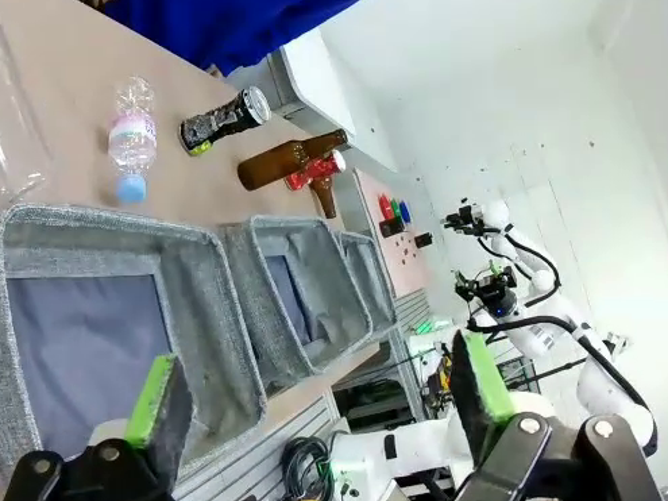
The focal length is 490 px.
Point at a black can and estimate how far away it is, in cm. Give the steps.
Pixel: (247, 111)
Edge pixels: (181, 142), (266, 100)
Size in the image = sqrt((266 - 181)^2 + (142 - 100)^2) = 95 px
Actual size: about 13.5 cm
Depth = focal length * actual size / size in the image = 490 * 13.5 / 95 = 69.6 cm
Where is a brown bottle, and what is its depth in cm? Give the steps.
Pixel: (286, 158)
Edge pixels: (241, 178), (345, 134)
Size in the image = sqrt((345 - 241)^2 + (178 - 134)^2) = 113 px
Actual size: about 18.9 cm
Depth = focal length * actual size / size in the image = 490 * 18.9 / 113 = 82.0 cm
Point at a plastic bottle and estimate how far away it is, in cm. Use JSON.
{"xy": [132, 131], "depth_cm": 51.0}
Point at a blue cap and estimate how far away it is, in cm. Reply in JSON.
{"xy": [132, 184], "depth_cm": 49.3}
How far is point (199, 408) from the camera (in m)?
0.51
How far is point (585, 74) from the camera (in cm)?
323.7
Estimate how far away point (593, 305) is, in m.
3.05
